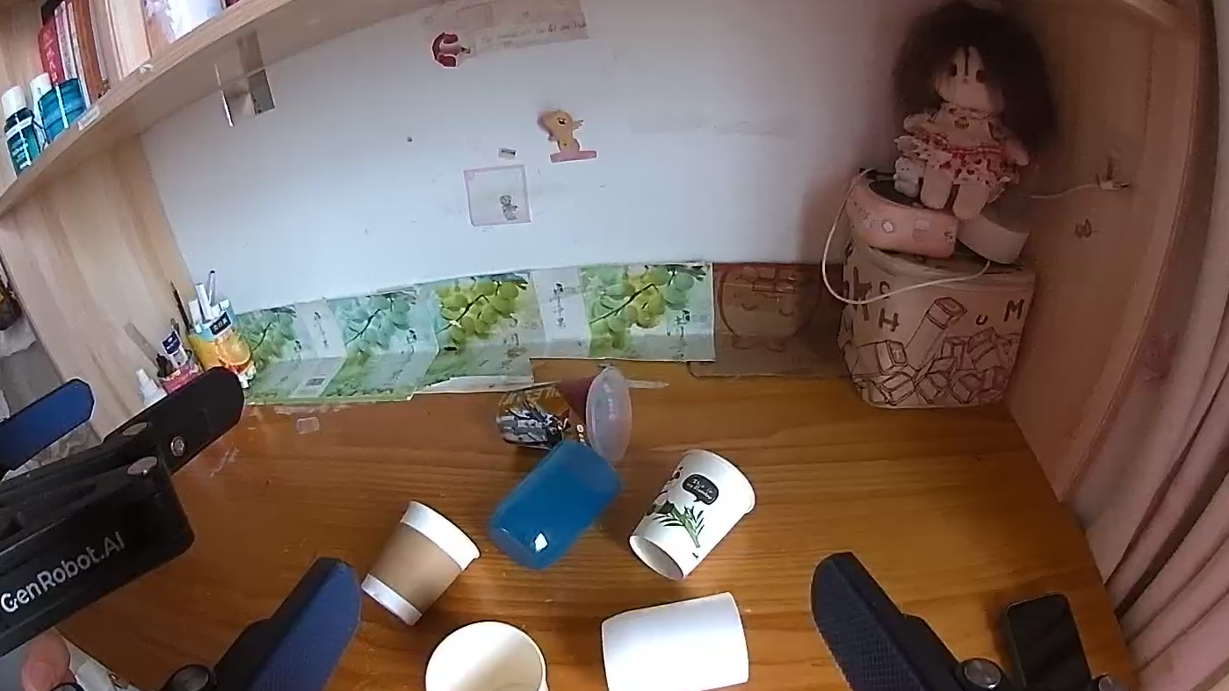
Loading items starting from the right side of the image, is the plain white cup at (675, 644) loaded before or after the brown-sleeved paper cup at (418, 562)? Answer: before
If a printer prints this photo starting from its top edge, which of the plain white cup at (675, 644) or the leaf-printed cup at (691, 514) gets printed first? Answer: the leaf-printed cup
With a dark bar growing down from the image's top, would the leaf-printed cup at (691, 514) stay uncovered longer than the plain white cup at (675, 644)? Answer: no
